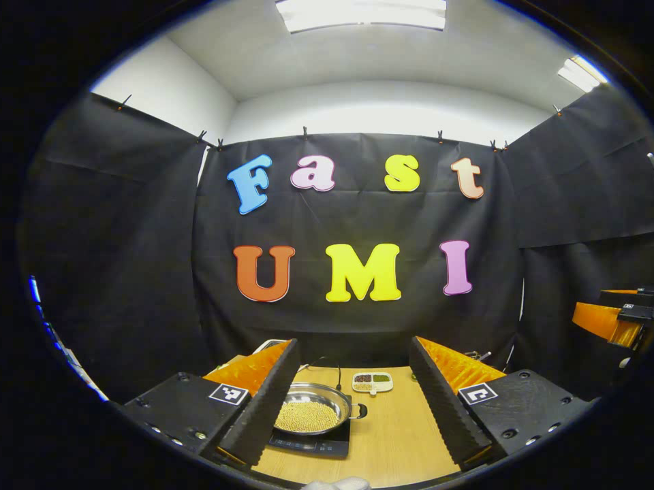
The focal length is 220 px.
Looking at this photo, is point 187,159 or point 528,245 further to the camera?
point 187,159

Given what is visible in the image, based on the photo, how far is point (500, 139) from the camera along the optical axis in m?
0.990

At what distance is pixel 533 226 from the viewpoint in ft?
2.345

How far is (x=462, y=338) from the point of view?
32.18 inches

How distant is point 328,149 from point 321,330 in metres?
1.024

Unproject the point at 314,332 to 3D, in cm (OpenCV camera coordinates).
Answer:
(-6.8, 44.6, 91.3)

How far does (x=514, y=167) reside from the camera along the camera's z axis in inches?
32.94

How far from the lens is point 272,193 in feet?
3.445

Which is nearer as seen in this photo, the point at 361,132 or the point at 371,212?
the point at 371,212

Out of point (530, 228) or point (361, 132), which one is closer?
point (530, 228)

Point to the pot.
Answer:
(311, 408)

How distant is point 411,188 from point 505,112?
1.342 metres

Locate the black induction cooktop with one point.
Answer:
(308, 444)

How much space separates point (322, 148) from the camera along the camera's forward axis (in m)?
1.065

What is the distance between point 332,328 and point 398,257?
47.7 centimetres

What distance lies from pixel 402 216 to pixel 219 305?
1033 millimetres

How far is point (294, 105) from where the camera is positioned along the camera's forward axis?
1.352 meters

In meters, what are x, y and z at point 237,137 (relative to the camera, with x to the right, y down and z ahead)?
(-0.709, -0.904, 1.362)

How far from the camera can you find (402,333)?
0.876 m
